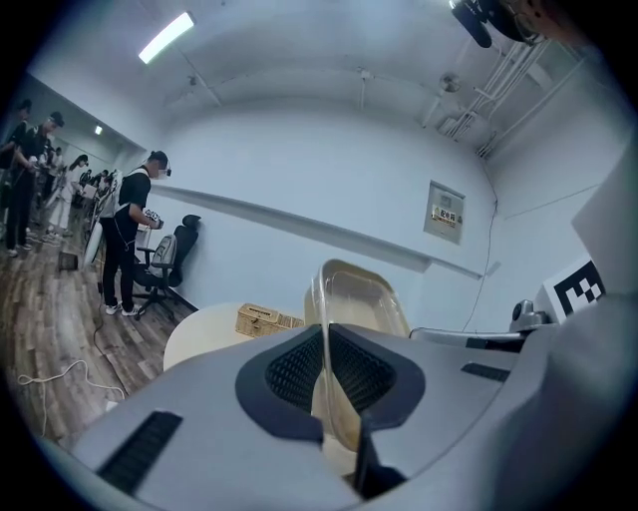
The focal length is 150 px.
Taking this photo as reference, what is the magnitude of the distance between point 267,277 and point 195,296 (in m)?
1.042

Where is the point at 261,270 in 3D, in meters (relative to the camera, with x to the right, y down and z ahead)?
(-0.577, 0.171, 1.427)

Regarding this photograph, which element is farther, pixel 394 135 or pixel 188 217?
pixel 188 217

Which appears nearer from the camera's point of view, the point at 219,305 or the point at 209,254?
the point at 219,305

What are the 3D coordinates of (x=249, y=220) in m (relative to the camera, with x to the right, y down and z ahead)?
(-0.729, -0.350, 1.459)

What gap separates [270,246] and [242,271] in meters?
0.409

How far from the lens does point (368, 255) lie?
135.1 cm

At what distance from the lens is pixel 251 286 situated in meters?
1.430

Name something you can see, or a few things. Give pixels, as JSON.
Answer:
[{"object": "tray", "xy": [364, 300]}]

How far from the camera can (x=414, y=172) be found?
1.226m

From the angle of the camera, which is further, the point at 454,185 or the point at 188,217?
the point at 188,217

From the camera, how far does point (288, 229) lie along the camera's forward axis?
142.1 centimetres

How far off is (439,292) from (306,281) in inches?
50.52

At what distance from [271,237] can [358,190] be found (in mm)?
926

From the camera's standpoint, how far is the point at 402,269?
1.318m

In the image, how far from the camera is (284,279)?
140.5cm

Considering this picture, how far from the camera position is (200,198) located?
60.17 inches

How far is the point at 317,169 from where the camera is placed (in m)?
1.298
